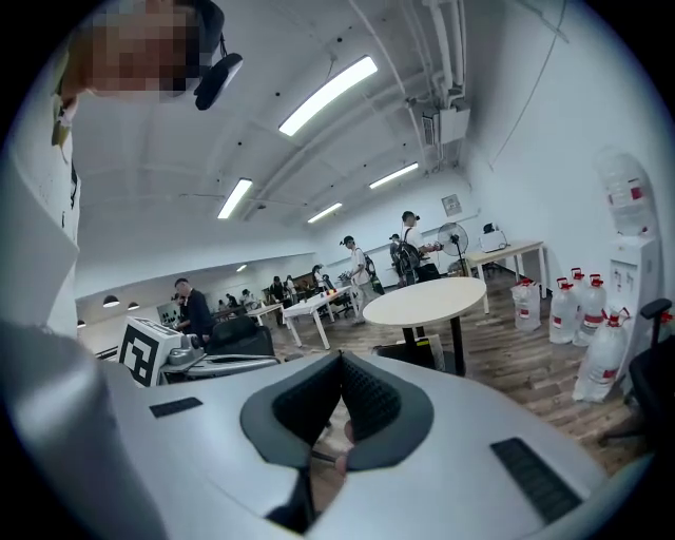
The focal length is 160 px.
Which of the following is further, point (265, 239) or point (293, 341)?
point (265, 239)

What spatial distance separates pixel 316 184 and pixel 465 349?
17.075 ft

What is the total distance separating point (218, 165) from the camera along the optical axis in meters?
2.535

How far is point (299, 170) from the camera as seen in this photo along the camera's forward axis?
332.9cm

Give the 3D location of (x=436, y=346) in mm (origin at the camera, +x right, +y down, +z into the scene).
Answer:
(952, 741, 1321)

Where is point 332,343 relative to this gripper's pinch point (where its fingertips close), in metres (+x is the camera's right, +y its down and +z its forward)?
(-0.116, 1.373, 2.844)

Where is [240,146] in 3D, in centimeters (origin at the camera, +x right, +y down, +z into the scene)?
(-196.7, -251.1, 237.4)

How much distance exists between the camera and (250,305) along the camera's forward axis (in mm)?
5031

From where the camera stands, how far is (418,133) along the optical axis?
8.011 ft

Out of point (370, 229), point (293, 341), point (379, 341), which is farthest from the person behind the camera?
point (370, 229)

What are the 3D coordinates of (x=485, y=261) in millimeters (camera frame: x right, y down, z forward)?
(2132, -145, 1807)

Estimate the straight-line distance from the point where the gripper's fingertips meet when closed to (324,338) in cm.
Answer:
289.6

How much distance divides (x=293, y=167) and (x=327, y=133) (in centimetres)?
116.5

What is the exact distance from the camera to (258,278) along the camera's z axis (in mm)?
6189

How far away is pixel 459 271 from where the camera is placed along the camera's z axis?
4.317 meters

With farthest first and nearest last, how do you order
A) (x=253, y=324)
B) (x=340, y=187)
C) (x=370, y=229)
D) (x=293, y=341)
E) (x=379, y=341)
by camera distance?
(x=370, y=229) > (x=340, y=187) > (x=293, y=341) > (x=379, y=341) > (x=253, y=324)

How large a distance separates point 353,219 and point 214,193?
5.100 metres

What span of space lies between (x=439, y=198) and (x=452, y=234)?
71.86 inches

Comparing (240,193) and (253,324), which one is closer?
(253,324)

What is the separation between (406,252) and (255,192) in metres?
4.281

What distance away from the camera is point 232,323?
1229mm

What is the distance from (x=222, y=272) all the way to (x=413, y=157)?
789.3cm

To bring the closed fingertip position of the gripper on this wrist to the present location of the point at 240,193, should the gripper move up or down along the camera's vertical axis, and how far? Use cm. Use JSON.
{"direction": "up", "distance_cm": 152.9}

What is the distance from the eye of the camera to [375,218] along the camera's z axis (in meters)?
6.082

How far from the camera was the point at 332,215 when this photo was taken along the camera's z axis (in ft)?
22.777

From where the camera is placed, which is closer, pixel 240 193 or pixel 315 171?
pixel 240 193

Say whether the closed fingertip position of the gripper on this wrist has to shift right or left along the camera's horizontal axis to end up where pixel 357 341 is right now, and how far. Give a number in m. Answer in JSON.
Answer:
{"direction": "right", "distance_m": 0.336}
